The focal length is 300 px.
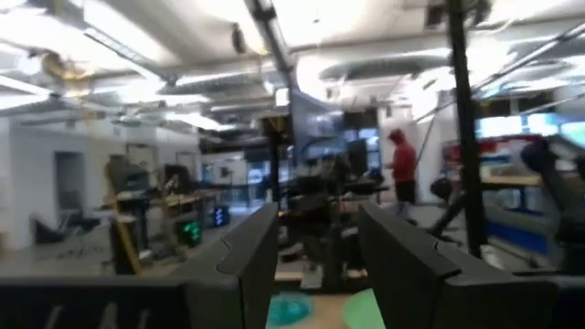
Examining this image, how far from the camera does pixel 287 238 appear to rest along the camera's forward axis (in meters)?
0.568

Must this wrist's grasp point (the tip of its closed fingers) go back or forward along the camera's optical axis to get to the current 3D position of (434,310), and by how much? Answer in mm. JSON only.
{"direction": "back", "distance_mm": 48}

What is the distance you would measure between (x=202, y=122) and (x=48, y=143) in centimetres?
269.5

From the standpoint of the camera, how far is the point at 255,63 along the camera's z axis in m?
4.340

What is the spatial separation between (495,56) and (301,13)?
2.833m

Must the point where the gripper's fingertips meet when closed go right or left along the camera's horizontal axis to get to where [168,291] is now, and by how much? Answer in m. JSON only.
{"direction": "left", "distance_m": 0.025}

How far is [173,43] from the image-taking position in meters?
3.823

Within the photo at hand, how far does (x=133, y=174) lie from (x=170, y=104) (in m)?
1.423

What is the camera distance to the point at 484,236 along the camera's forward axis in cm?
71.0

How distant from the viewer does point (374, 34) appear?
151.16 inches

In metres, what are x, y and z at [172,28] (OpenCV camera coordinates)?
(-1.471, -1.668, 3.515)

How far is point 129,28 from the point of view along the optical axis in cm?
344.5

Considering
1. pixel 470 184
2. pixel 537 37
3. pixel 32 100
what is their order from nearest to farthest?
pixel 470 184 < pixel 537 37 < pixel 32 100

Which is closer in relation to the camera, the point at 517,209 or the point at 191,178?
the point at 517,209

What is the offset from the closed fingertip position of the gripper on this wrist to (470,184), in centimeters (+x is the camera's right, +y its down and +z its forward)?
(41.3, 2.0, 60.1)

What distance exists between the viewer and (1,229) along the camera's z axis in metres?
4.701

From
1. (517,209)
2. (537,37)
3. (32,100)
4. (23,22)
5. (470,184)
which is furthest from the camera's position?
(32,100)

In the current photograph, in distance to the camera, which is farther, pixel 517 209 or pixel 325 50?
pixel 325 50

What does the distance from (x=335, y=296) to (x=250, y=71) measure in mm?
4042

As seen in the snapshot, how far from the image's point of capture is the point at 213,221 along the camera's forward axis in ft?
18.517

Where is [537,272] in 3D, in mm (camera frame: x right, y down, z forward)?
(617, 267, 746)

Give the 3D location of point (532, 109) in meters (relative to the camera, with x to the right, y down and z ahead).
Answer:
(4.137, -1.026, 5.098)

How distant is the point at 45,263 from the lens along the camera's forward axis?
14.838 ft

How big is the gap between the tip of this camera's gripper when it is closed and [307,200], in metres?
0.462

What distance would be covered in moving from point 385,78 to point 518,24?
171.0cm

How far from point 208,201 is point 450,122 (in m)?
4.734
